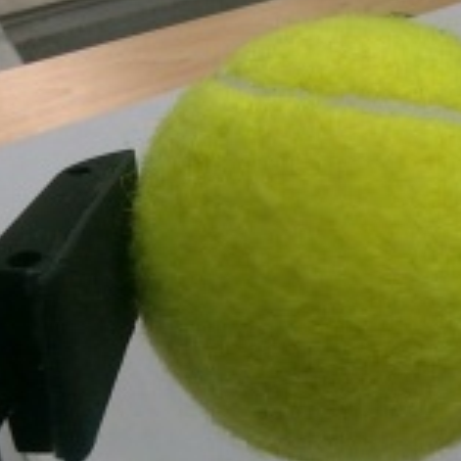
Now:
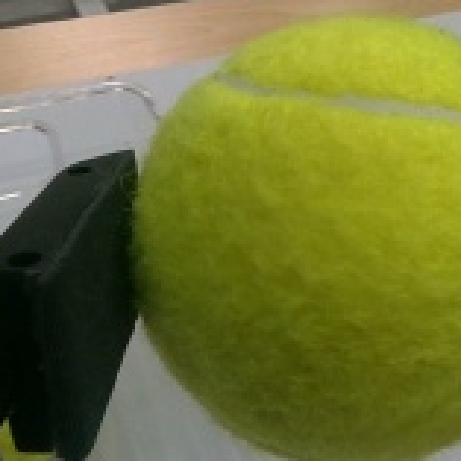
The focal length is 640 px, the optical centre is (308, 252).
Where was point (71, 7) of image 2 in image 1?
out of view
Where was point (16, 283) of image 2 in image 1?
on the gripper
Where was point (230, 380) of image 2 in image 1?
on the gripper
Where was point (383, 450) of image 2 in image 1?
on the gripper
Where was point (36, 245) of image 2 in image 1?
on the gripper
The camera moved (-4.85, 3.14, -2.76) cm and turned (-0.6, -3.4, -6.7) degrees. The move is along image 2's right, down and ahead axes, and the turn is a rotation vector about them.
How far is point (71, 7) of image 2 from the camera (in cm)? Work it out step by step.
Same point in image 1: out of view, so can't triangulate
Depth ~ 163.5 cm
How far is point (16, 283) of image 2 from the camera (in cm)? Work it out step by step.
Same point in image 1: it moves with the camera, so can't triangulate
Depth ~ 7.4 cm
